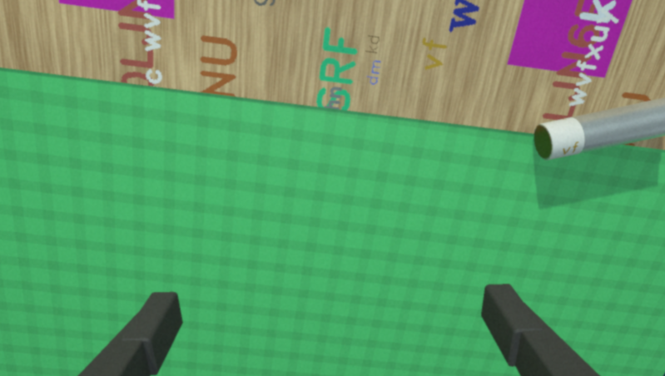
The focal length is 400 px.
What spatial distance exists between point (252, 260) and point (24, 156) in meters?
0.10

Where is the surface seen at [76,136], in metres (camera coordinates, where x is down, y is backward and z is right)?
(-0.020, -0.155, -0.100)

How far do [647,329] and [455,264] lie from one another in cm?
10.8

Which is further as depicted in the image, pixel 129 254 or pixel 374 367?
pixel 374 367

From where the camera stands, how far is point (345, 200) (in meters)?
0.17

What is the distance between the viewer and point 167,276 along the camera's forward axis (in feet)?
0.59

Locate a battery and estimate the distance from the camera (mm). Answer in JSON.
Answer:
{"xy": [610, 127], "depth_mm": 146}

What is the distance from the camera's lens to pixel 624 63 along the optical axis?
0.15 m

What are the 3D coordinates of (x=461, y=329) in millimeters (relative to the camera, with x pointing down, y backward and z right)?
(69, -195, 63)

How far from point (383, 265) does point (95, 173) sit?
12.7 cm

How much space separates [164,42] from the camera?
144 millimetres

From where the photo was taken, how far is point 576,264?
183mm

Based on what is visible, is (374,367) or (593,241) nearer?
(593,241)

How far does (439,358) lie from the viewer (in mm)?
201

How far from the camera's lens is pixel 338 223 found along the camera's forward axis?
0.565ft

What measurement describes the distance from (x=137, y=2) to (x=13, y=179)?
0.292ft

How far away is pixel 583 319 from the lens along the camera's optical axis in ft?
0.64

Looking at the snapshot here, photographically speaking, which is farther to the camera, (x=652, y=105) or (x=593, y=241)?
(x=593, y=241)
